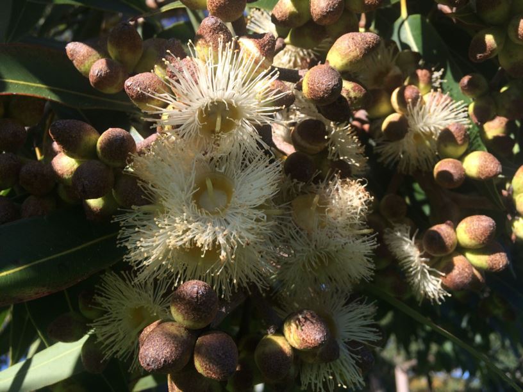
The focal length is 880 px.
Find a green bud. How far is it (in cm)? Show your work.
Pixel: (488, 257)
Edges: (463, 253), (507, 259)
Size in the image = sqrt((507 - 463)^2 + (259 - 253)^2) = 44 px
True size ≈ 1.2 cm
Distance = focal length * true size / size in the image = 880 * 1.2 / 44 = 24.0 cm
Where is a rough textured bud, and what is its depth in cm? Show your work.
Pixel: (166, 348)
Edges: (141, 366), (191, 331)
Size in the image = sqrt((191 - 141)^2 + (366 - 331)^2) = 61 px
True size ≈ 1.4 cm
Distance = focal length * true size / size in the image = 880 * 1.4 / 61 = 20.2 cm
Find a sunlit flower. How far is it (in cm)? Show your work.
Pixel: (203, 215)
Edges: (118, 219), (270, 212)
Size in the image = sqrt((270 - 118)^2 + (219 - 212)^2) = 152 px
True size ≈ 3.8 cm
Distance = focal length * true size / size in the image = 880 * 3.8 / 152 = 22.0 cm
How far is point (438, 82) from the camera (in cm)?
26.0
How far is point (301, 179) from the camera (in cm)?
23.1
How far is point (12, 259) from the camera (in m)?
0.22
